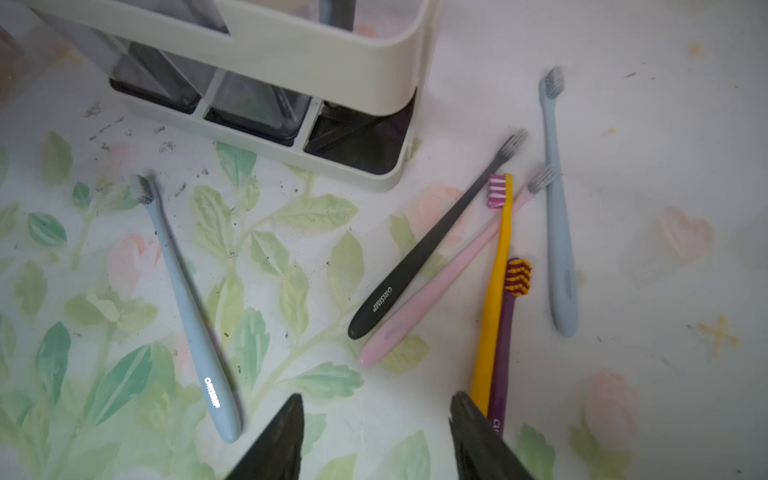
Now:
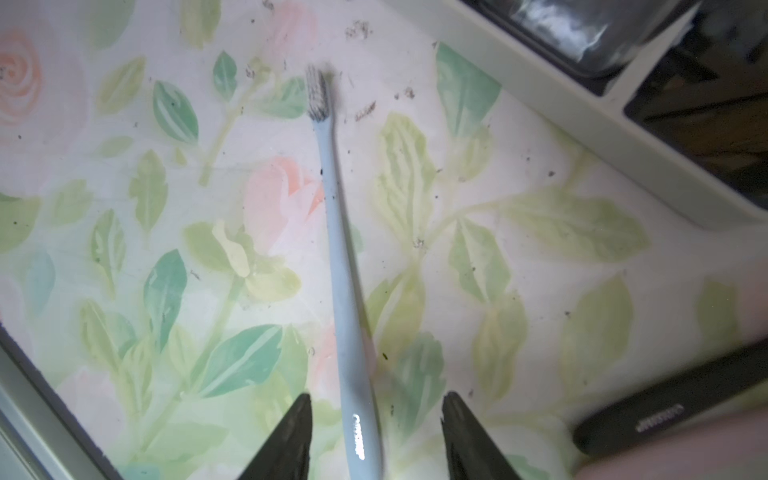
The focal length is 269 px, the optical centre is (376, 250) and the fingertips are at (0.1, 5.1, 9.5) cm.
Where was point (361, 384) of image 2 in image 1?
[211, 359]
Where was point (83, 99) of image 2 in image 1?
out of view
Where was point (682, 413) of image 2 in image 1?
[392, 292]
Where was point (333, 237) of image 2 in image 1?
[171, 269]
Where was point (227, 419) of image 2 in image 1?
[119, 433]
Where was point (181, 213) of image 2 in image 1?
[59, 294]
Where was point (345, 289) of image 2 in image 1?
[186, 300]
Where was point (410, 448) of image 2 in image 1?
[257, 390]
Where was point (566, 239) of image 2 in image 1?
[314, 222]
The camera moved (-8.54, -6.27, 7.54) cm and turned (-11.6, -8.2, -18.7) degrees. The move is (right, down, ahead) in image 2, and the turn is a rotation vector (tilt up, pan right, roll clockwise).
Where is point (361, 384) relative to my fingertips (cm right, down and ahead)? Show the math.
Same point in image 1: (211, 359)
Lens distortion: small
Corrected for the turn = (211, 359) rotated by (11.6, 8.2, 18.7) degrees = (250, 250)
Shift in y = 250 - 384 = -134 px
Pixels from centre = 250 - 250 = 0 px
Depth = (focal length * move down - pixels from centre * move ahead) / shift = (269 * (-6.27) - 0 * 7.54) / (-134) = (-1686.63 - 0) / (-134) = -1686.63 / (-134) = 12.6 cm
Right of the camera ~ -0.7 cm
Down from the camera ~ 5.8 cm
From the fingertips = (right, down, depth) - fingertips = (-0.7, 5.8, 12.6) - (0.1, 5.1, 9.5) = (-0.8, 0.7, 3.1) cm
Is that point where the fingertips would close? no
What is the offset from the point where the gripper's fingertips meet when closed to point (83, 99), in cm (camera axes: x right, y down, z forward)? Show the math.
Same point in image 1: out of view, so can't triangulate
Depth by eye ~ 14.6 cm
Right of the camera ~ -15.9 cm
Down from the camera ~ -7.7 cm
From the fingertips = (right, down, depth) - fingertips = (-15.9, -7.7, 14.6) - (0.1, 5.1, 9.5) = (-16.0, -12.8, 5.1) cm
Is that point where the fingertips would close? no
